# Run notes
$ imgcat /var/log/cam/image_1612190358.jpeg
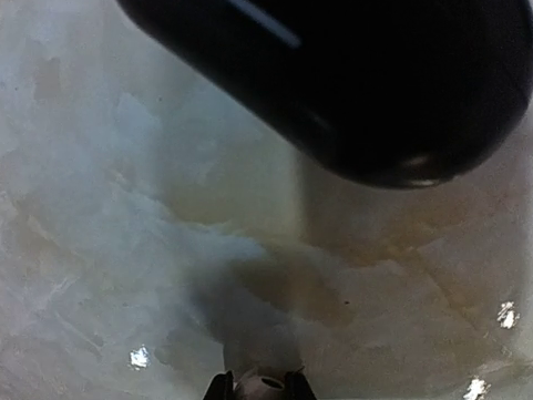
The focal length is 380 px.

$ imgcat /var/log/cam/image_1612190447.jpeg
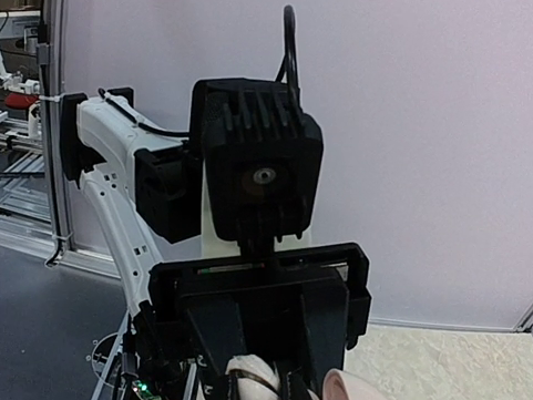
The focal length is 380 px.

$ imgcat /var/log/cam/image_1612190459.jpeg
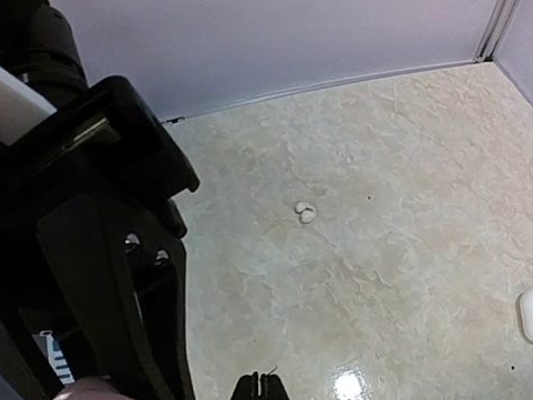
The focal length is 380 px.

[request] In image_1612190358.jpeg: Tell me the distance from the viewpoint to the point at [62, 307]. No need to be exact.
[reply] 4 inches.
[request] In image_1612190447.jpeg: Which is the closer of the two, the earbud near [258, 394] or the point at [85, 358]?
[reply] The earbud near [258, 394].
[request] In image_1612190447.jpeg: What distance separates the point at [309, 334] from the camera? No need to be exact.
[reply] 5 inches.
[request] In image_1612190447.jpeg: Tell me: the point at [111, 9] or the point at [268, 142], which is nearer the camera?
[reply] The point at [268, 142].
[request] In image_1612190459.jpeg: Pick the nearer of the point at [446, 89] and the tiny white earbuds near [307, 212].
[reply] The tiny white earbuds near [307, 212].
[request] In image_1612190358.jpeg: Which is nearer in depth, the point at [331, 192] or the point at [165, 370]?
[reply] The point at [331, 192].
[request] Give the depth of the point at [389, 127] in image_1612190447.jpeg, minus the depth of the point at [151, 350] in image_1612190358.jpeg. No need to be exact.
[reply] 16 inches.
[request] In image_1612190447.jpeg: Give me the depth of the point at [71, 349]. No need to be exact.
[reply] 19 inches.
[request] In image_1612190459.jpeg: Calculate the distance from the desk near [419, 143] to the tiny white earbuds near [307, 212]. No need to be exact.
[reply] 8 inches.
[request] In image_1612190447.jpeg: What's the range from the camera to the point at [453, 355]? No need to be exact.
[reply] 24 inches.
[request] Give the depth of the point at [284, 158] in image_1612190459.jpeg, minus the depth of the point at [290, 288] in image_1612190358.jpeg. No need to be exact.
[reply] 17 inches.
